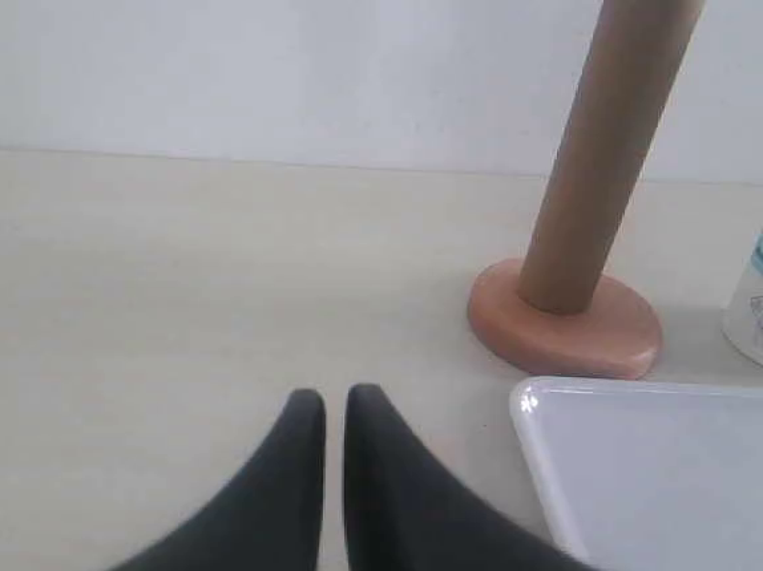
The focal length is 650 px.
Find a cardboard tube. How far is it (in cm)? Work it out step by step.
Location: (640, 39)
Edge pixels: (564, 133), (642, 162)
Size in the image = √((642 − 564)² + (162 − 133)²) = 83 px
True size ≈ 4.9 cm
Depth = focal length × true size / size in the image = 650 × 4.9 / 83 = 38.4 cm
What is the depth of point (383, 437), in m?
0.10
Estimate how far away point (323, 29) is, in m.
0.61
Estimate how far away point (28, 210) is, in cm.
55.8
